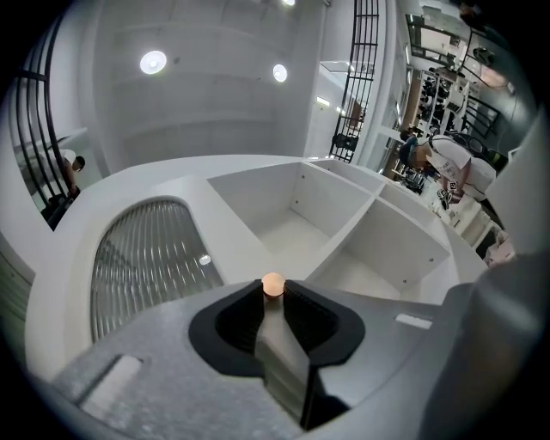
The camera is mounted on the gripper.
<question>Out of the point at (x=229, y=105) and the point at (x=285, y=244), which one is the farther away?</question>
<answer>point at (x=229, y=105)</answer>
<question>Which of the point at (x=264, y=183) and the point at (x=274, y=108) is the camera farther from?</question>
<answer>point at (x=274, y=108)</answer>
<question>What's the depth to the point at (x=260, y=107)? [metres] Number only.</question>
<answer>3.822</answer>
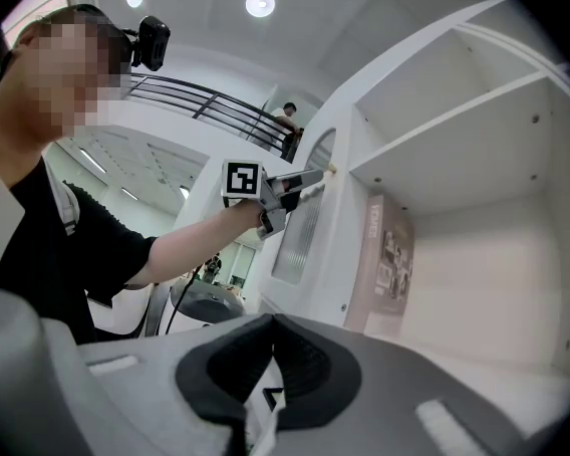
<question>Out of the point at (x=317, y=101) and the point at (x=231, y=231), which one is the farther away?</question>
<answer>point at (x=317, y=101)</answer>
<question>Which of the point at (x=327, y=103) and the point at (x=359, y=246) is the camera farther from?</question>
<answer>point at (x=327, y=103)</answer>
<question>What's the depth to the point at (x=193, y=128)? [metres] Number only.</question>
<answer>1.558</answer>
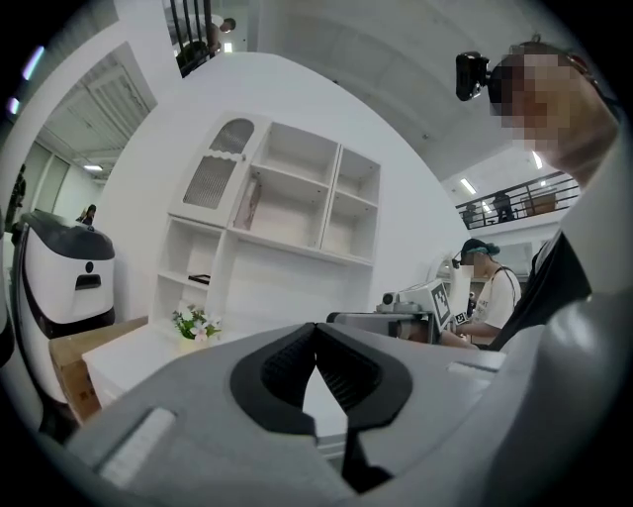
<question>Out of the point at (x=216, y=190) and the point at (x=234, y=316), which one is the farther away?</question>
<answer>point at (x=234, y=316)</answer>
<question>Which of the point at (x=231, y=206) and the point at (x=330, y=284) is the camera farther from?</question>
<answer>point at (x=330, y=284)</answer>
<question>What's the depth to the point at (x=196, y=172)? [metres] Number only.</question>
<answer>0.533</answer>
